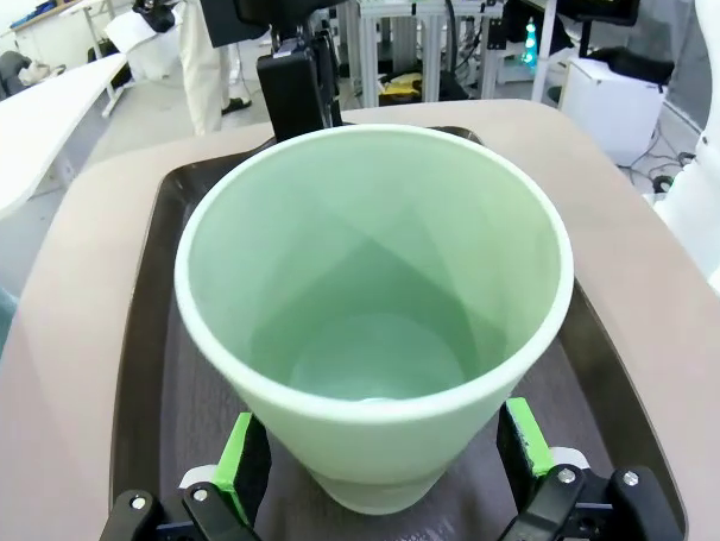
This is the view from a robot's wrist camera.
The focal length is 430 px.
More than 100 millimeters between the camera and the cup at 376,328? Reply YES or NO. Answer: YES
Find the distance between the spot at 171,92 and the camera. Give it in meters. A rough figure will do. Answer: 2.75 meters
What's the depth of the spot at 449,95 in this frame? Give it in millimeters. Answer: 1935 millimeters
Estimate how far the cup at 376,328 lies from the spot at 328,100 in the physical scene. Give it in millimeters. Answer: 154 millimeters
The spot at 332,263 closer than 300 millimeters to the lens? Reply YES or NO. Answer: YES
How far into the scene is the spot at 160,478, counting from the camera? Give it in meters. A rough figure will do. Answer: 0.20 meters
